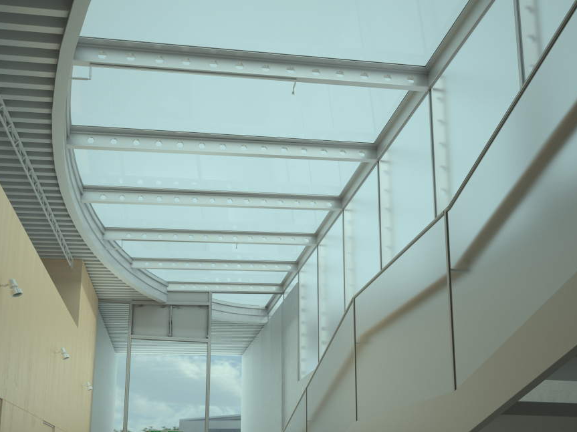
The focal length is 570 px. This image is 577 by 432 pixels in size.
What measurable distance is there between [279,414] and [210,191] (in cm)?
651

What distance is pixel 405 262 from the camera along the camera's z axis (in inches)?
145

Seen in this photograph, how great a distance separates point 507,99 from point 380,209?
10.5ft

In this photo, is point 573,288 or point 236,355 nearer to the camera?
point 573,288

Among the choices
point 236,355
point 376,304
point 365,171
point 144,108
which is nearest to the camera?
point 376,304

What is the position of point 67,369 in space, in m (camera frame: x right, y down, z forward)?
(-3.89, 2.61, 9.58)

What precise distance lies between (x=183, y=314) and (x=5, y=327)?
28.4ft

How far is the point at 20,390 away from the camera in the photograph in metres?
6.42

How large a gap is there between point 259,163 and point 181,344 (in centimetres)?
642

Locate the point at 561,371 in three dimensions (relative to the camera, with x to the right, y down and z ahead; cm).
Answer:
(123, 68, 249)

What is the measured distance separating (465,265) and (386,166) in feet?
19.7

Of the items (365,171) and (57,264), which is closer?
(365,171)

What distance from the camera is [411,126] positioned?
812 centimetres

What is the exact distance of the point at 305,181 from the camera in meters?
10.2

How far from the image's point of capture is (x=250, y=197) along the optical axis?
1044 cm

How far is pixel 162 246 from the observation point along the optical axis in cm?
1241

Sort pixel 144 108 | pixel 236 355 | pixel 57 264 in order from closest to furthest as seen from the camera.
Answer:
1. pixel 144 108
2. pixel 57 264
3. pixel 236 355

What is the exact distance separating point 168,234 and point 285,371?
188 inches

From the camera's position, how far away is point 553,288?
7.37 feet

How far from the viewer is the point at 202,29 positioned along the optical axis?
6.86 m

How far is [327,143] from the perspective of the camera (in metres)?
9.11

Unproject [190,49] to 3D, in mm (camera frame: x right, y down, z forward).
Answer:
(-1091, -1771, 7084)

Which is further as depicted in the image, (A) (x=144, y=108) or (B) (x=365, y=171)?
(B) (x=365, y=171)
